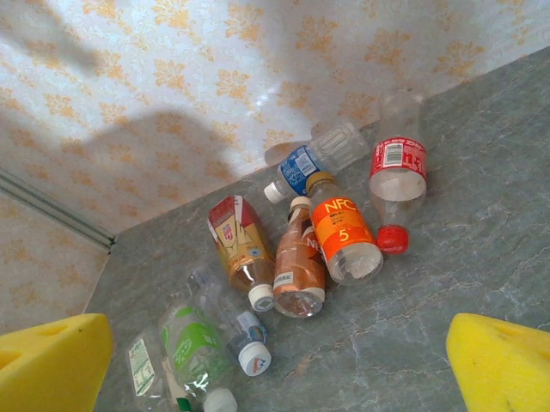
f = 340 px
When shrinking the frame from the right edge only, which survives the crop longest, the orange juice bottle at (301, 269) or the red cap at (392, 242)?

the orange juice bottle

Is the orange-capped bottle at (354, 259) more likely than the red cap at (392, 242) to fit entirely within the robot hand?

no

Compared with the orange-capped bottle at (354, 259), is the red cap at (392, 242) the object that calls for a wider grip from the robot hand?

no

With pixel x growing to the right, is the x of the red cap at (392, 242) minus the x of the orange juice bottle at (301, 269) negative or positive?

positive

